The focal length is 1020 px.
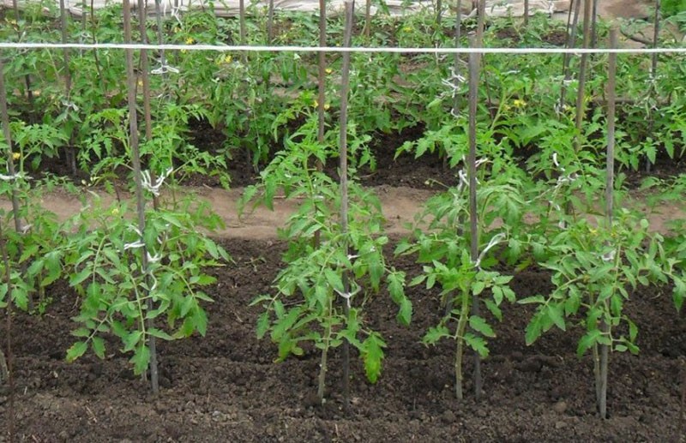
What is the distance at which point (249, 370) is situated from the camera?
12.3ft

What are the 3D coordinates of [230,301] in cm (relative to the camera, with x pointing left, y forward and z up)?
(46, 421, -33)

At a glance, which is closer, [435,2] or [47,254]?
[47,254]

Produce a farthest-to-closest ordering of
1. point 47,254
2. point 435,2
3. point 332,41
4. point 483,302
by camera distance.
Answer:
1. point 435,2
2. point 332,41
3. point 483,302
4. point 47,254

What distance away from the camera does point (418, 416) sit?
3.55 m

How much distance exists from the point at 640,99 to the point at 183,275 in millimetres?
3063

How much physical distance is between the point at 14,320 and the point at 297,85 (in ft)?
7.28

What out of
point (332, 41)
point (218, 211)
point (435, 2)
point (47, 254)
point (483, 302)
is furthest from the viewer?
point (435, 2)

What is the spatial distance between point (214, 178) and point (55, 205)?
86 cm

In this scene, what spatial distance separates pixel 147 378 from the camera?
3.69 metres

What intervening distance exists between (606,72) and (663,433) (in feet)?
8.50

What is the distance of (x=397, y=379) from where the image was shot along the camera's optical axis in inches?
147

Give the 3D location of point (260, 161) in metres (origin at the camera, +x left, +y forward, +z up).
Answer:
(0.46, 5.64, 0.33)

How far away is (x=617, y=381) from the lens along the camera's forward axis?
3703mm

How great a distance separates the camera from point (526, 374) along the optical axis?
375 centimetres

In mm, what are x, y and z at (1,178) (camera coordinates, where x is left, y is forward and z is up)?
(1285, 3852, 161)

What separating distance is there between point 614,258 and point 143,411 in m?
1.67

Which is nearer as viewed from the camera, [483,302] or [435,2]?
[483,302]

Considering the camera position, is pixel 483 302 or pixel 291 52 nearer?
pixel 483 302

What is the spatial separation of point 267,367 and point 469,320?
81cm

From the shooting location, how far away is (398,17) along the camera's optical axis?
687 centimetres

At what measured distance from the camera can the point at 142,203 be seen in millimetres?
3365

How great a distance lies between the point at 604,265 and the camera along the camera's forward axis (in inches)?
129
